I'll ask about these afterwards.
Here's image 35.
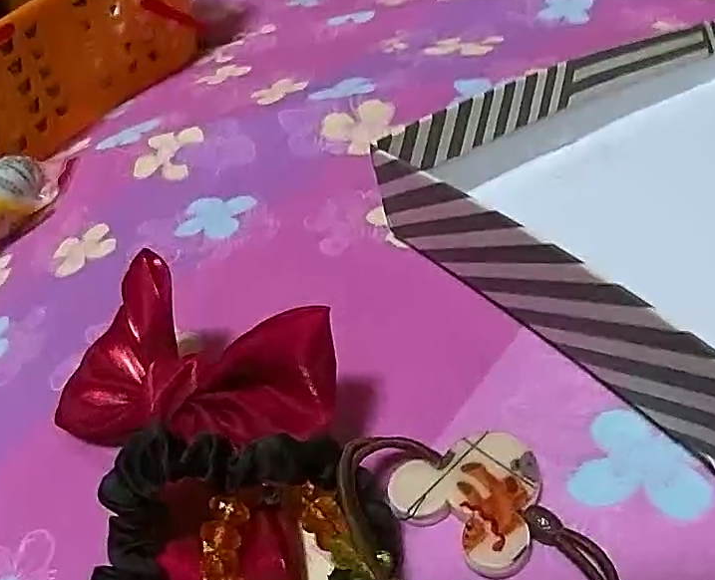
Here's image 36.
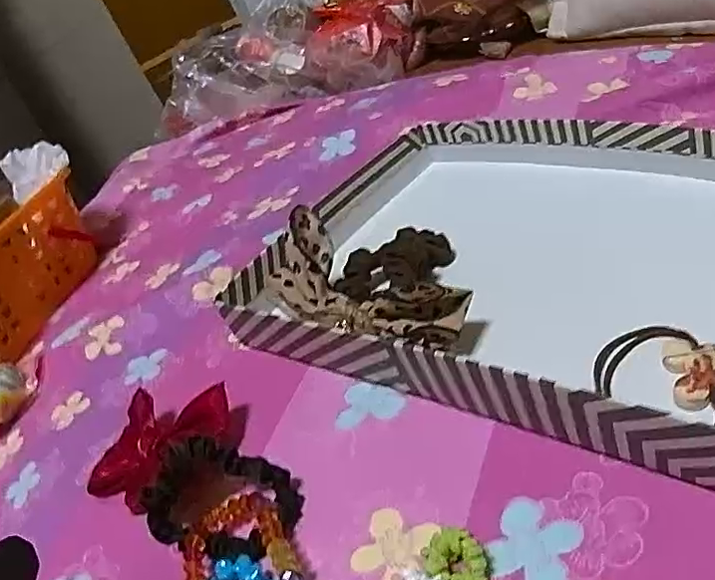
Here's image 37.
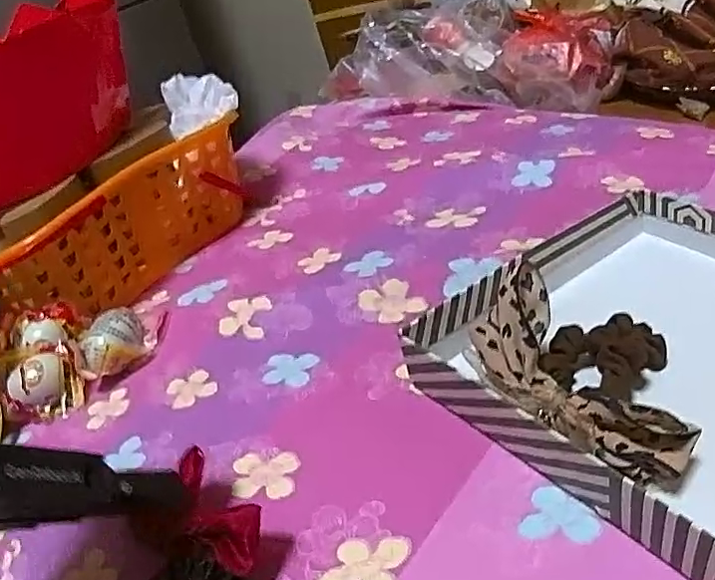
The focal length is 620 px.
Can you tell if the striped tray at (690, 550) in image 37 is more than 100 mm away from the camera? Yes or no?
Yes.

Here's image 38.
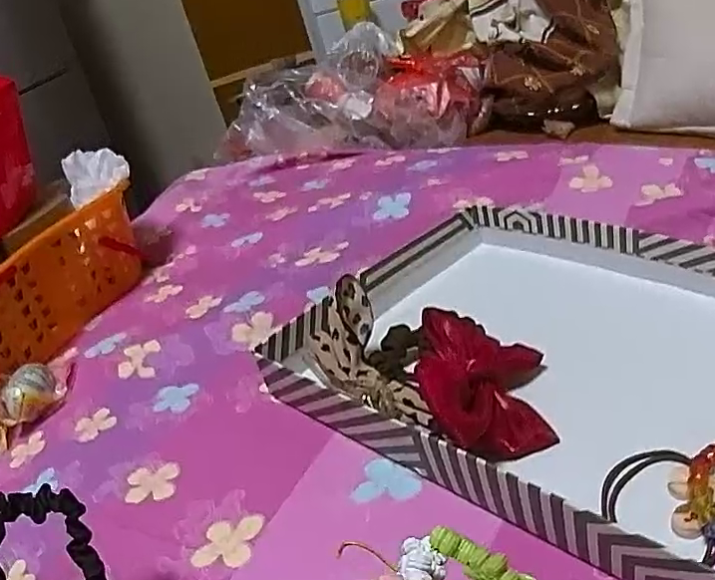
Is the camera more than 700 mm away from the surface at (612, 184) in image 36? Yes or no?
No.

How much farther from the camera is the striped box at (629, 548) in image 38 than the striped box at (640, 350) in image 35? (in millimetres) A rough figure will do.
63 mm.

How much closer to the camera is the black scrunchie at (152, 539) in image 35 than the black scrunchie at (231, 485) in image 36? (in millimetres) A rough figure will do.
153 mm.

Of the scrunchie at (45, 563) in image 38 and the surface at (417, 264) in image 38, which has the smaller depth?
The scrunchie at (45, 563) in image 38.

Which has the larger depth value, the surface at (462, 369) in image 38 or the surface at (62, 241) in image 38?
The surface at (62, 241) in image 38.

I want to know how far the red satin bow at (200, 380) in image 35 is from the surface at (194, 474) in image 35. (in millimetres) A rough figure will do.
34 mm.

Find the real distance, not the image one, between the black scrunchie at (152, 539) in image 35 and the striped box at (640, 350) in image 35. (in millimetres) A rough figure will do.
119 mm.

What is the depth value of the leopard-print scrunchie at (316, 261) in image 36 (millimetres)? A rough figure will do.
338 mm.

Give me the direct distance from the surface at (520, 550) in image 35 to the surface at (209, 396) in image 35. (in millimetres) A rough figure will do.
82 mm.

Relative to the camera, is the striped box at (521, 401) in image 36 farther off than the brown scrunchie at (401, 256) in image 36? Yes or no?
No.

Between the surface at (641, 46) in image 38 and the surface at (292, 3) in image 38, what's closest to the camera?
The surface at (641, 46) in image 38.

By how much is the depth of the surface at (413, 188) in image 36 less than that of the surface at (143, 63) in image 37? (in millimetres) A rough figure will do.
826 mm.

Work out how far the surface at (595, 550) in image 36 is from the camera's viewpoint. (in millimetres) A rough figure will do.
186 mm.

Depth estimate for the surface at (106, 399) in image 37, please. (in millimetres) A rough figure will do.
433 mm.

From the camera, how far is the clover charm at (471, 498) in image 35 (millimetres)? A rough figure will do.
129 mm.

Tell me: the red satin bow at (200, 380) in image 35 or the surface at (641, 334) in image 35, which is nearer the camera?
The surface at (641, 334) in image 35.

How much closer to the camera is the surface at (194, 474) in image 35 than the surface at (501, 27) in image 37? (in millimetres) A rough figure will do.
806 mm.

